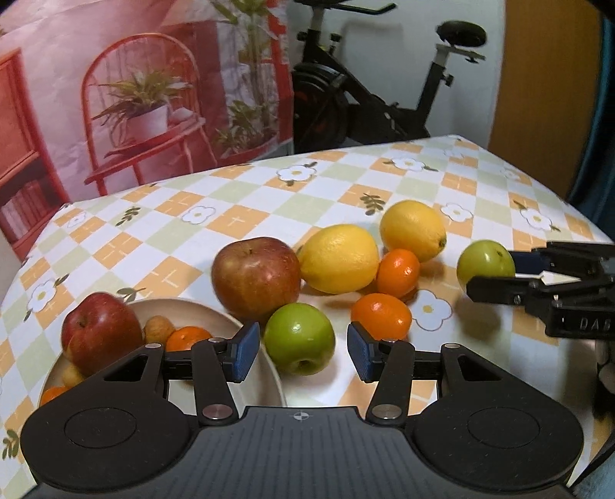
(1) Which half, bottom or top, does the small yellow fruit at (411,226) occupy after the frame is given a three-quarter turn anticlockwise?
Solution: bottom
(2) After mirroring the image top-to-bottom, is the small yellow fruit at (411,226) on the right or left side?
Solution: right
